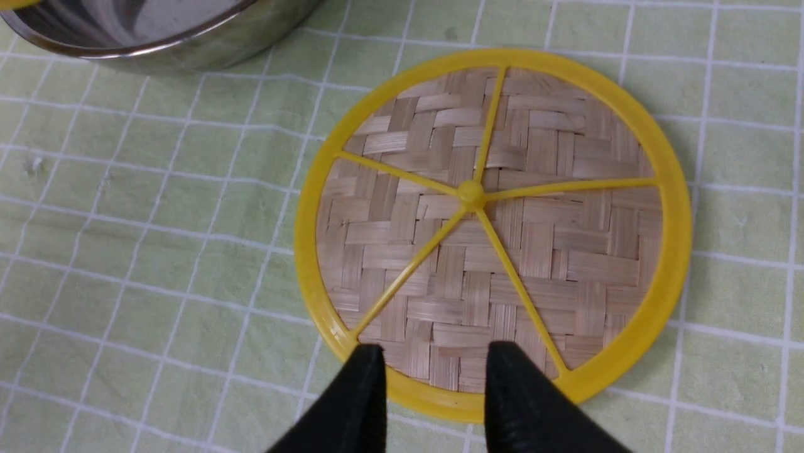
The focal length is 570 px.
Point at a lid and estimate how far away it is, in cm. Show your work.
Position in the image: (497, 227)
Opposite edges: (297, 270), (689, 194)
Size in the image = sqrt((689 - 297)**2 + (270 - 194)**2) = 399 px
True size ~ 22.0 cm
Distance from the camera = focal length * true size / size in the image = 570 * 22.0 / 399 = 31.4 cm
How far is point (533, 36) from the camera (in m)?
0.37
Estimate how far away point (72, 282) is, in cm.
38.7
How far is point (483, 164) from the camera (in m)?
0.31
